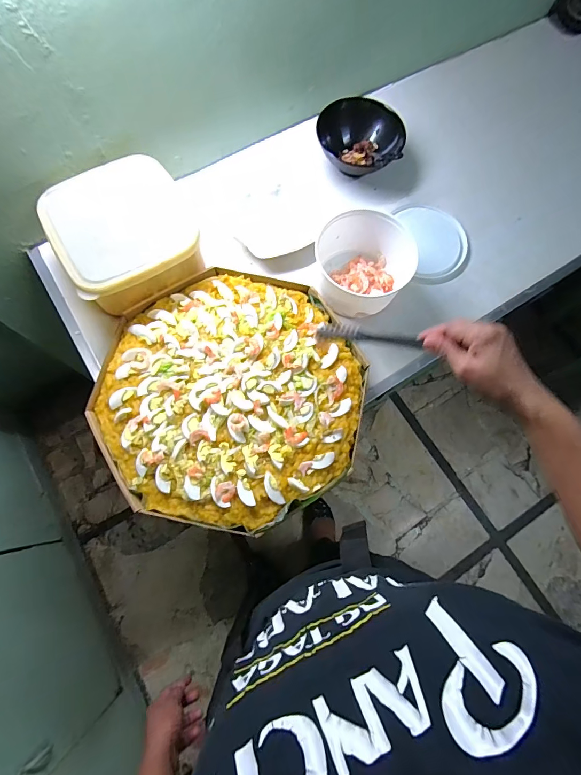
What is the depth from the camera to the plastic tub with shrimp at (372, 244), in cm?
65.2
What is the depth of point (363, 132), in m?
0.678
